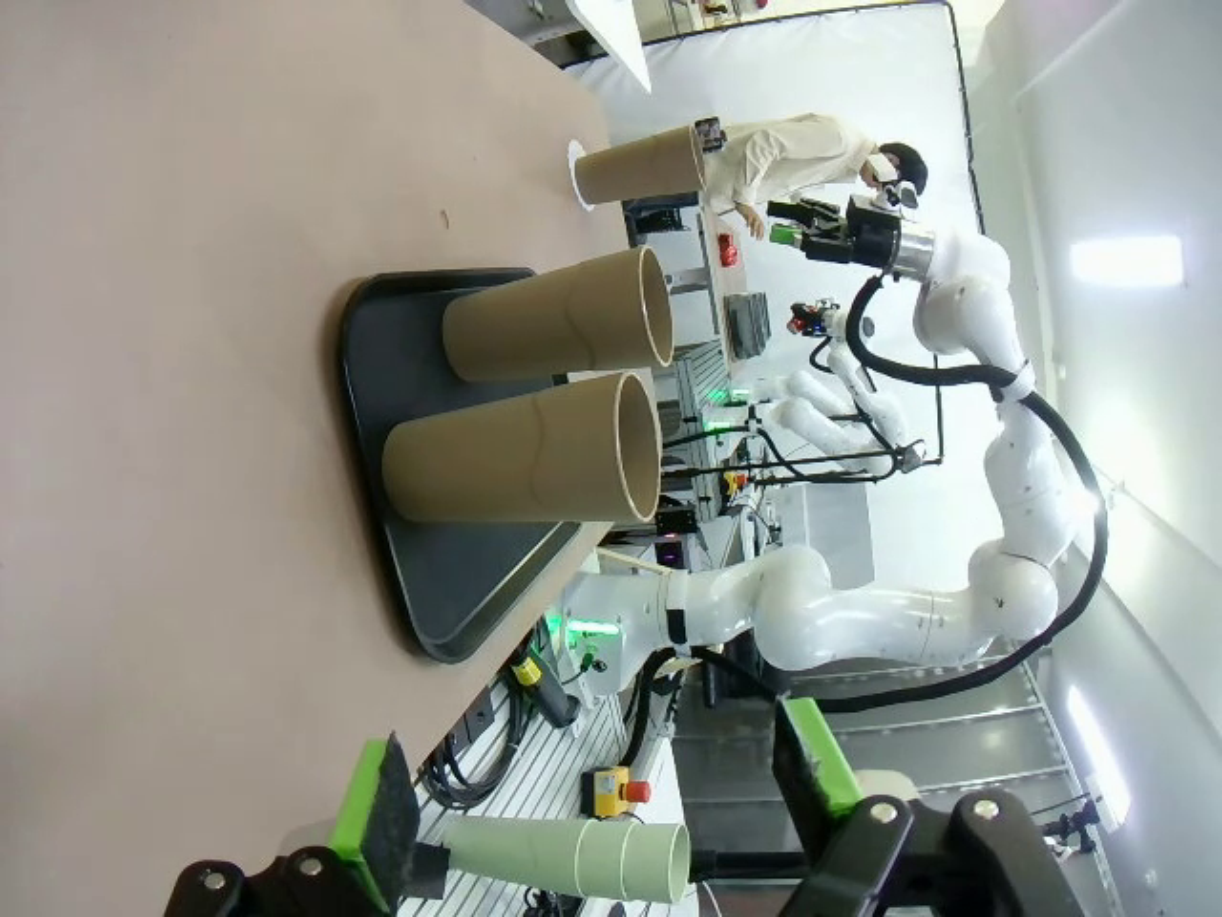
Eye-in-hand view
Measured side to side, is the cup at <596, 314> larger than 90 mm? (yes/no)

No

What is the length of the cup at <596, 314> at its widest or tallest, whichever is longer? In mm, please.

168 mm

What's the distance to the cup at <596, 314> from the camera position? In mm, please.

453 mm

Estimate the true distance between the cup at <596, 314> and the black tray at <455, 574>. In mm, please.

208 mm

